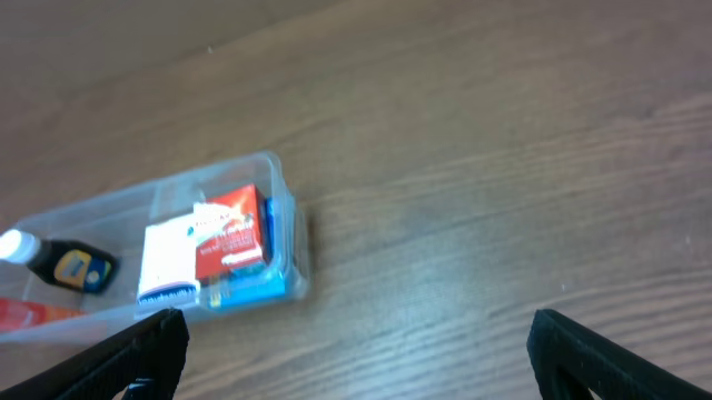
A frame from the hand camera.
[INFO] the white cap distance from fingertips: 42.6cm
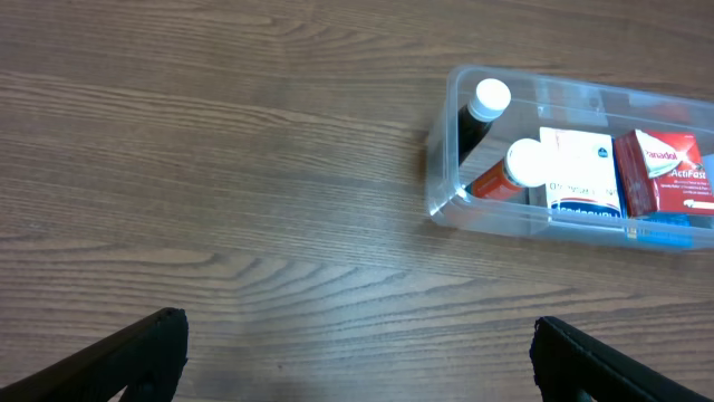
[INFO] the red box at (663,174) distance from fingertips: 39.2cm
